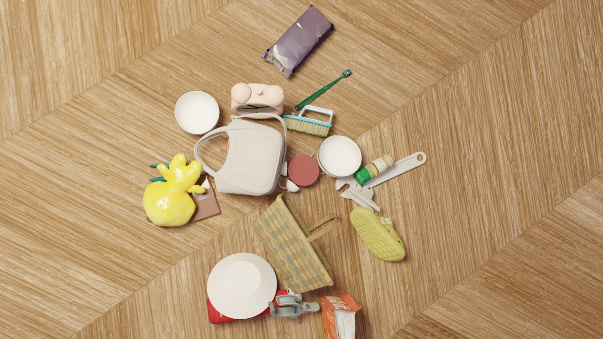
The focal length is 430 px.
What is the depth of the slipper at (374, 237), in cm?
116.1
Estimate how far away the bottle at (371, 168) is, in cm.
116.1
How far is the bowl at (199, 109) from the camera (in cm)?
111.6
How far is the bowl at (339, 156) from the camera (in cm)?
115.1
